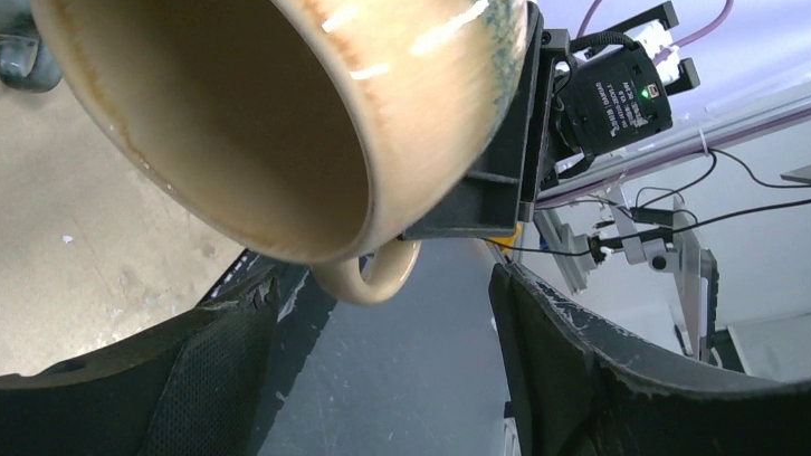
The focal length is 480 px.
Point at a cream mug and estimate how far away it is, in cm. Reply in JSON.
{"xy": [324, 126], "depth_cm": 13.4}
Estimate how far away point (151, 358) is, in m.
0.078
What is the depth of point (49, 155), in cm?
32.0
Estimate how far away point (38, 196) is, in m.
0.307
